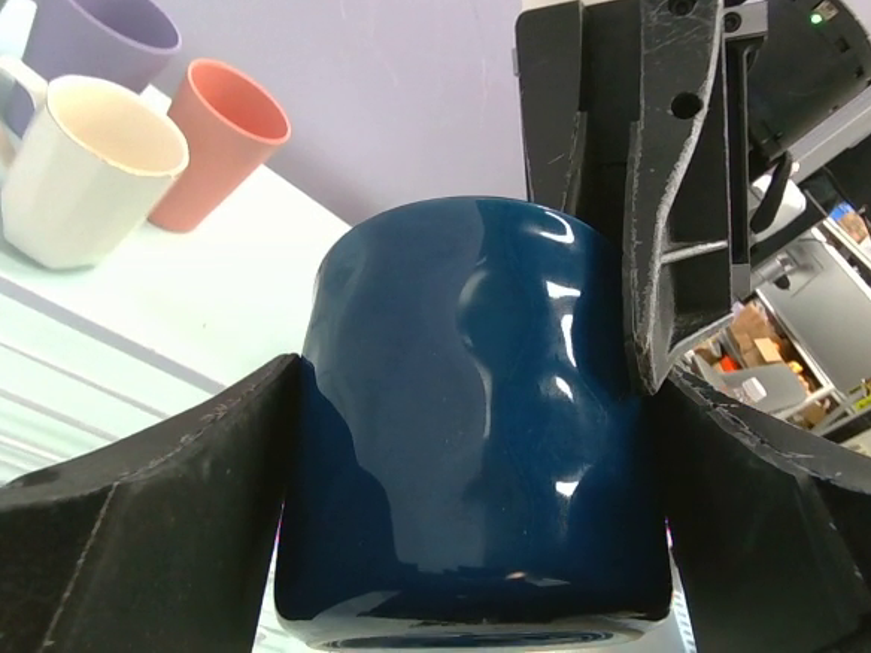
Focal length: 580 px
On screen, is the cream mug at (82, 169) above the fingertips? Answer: Yes.
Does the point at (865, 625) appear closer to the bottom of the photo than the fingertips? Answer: Yes.
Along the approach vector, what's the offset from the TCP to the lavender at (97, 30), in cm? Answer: 30.3 cm.
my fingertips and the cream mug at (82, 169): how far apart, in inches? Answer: 12.3 in.
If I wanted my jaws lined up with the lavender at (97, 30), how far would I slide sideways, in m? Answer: Left by 0.254 m.
